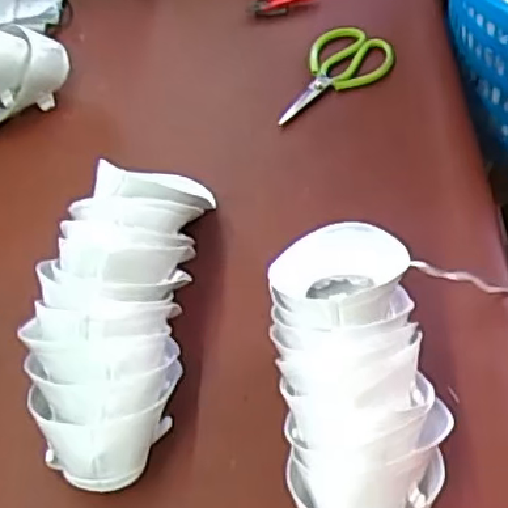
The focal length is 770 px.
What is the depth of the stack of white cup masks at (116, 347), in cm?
70.2
